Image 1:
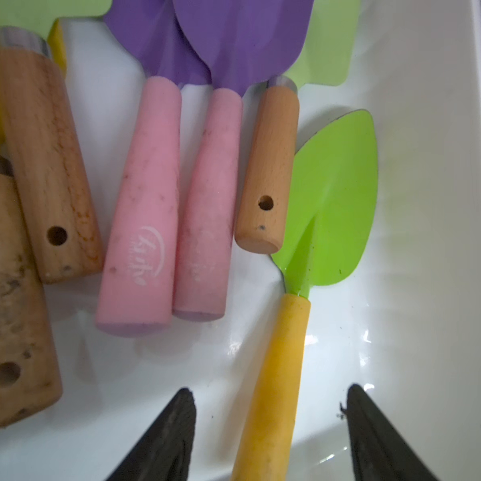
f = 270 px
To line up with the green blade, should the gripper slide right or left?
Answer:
right
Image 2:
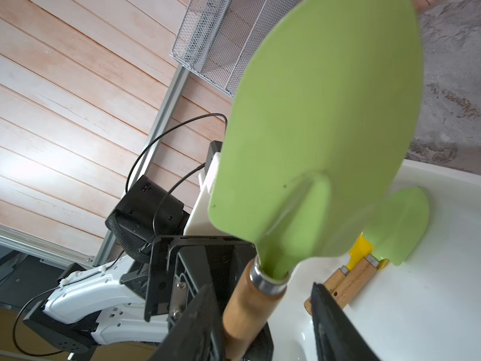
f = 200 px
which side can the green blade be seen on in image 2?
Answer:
right
